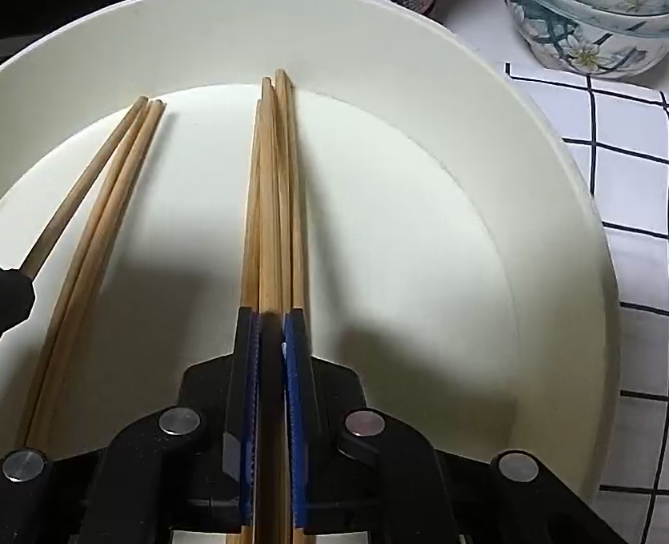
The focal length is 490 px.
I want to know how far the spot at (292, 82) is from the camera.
22.2 centimetres
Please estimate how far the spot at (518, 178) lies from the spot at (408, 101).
6.2 centimetres
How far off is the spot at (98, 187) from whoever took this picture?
21.2 centimetres
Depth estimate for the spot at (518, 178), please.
15.5 centimetres
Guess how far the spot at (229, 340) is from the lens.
17.6 centimetres
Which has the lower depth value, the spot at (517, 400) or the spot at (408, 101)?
the spot at (517, 400)
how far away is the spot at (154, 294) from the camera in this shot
18.8 centimetres
